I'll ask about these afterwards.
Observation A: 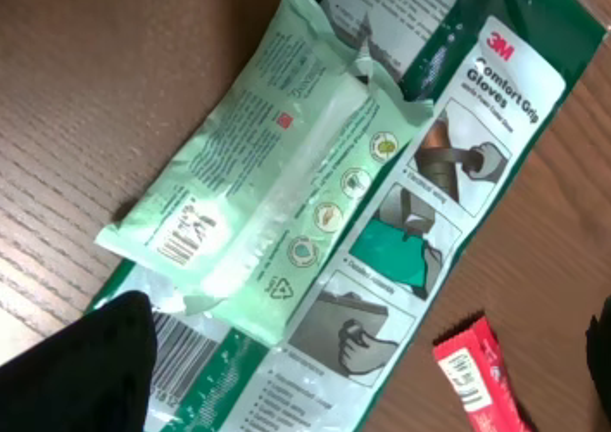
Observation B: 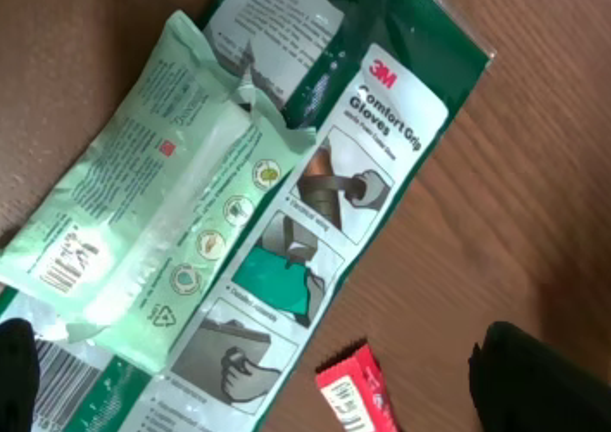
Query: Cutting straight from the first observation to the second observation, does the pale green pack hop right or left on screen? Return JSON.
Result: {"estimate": "left"}
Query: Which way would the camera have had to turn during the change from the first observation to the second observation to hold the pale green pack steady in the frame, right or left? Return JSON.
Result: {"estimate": "left"}
